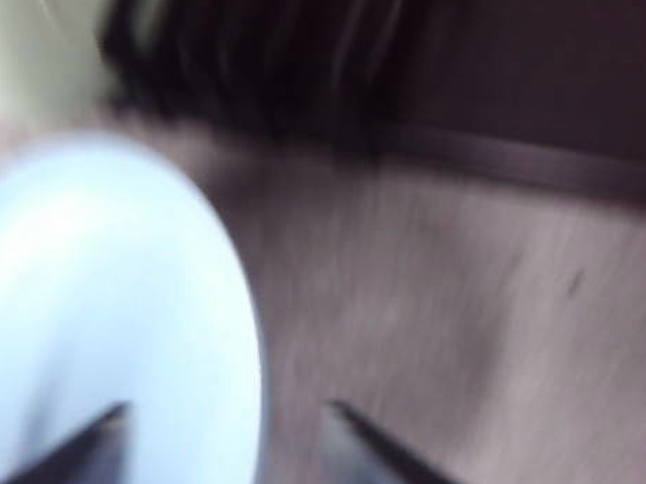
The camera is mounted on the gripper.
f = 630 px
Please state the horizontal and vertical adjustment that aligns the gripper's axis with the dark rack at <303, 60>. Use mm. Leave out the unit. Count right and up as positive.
39, 67

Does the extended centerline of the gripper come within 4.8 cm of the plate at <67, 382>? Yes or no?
no

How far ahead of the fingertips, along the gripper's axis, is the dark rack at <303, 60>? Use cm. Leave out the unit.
24.1

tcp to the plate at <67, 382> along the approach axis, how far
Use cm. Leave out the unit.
12.4

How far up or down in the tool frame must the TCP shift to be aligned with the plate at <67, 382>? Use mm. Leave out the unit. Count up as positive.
-61

